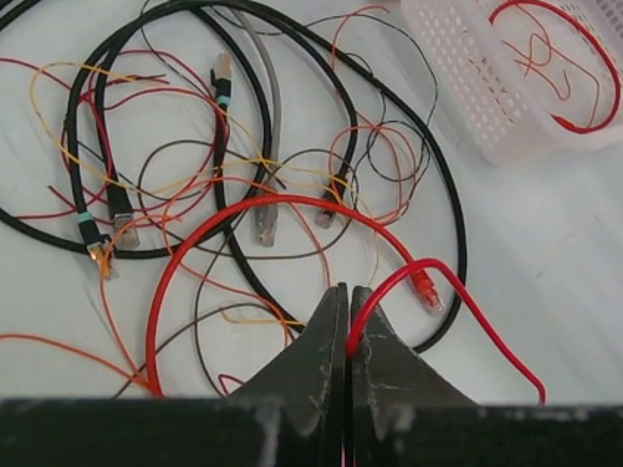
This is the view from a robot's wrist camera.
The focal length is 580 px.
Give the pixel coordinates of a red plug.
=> 427,286
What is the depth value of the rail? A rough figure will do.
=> no rail visible
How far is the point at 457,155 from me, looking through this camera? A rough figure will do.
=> about 50 cm
